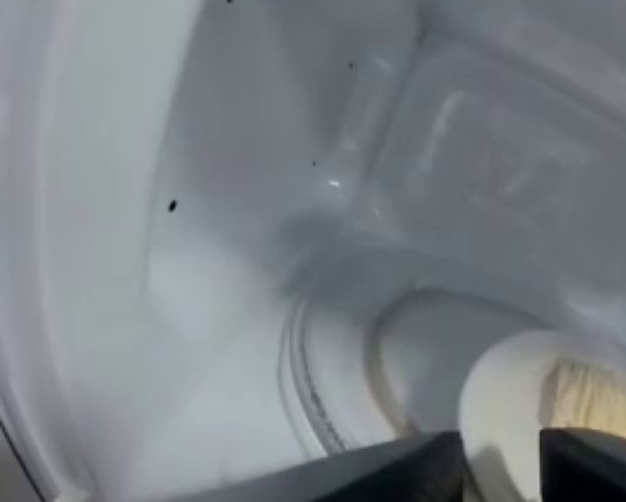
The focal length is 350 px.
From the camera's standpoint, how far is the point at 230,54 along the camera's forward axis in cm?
11.0

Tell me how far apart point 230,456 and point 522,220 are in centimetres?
26.0

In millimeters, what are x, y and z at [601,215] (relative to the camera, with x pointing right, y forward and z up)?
(231, 222, 32)

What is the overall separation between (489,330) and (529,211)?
0.12m

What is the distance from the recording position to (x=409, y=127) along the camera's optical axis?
0.26 m

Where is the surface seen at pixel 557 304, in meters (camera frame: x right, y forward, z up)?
(0.204, 0.250, -0.049)

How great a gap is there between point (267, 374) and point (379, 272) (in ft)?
0.38

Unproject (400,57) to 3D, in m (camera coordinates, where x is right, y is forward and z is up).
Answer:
(0.050, 0.225, 0.134)

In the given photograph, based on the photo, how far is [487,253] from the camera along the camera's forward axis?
0.27 m

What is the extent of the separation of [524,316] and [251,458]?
8.04 inches

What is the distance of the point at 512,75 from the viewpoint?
0.710 feet

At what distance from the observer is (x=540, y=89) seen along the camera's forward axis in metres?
0.21

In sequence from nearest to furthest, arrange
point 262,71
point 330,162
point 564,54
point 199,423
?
1. point 199,423
2. point 262,71
3. point 564,54
4. point 330,162

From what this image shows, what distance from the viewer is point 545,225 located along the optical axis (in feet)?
0.81

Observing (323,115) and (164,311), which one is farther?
(323,115)

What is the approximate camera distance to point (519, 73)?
0.21 meters

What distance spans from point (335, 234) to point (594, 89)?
8.20 inches

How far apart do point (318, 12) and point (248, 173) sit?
72 mm

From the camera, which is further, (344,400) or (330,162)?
(330,162)

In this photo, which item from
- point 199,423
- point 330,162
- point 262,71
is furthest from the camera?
point 330,162

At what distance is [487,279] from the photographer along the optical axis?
26.4cm

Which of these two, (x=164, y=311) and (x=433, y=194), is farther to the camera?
(x=433, y=194)

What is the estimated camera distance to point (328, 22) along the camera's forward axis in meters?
0.15
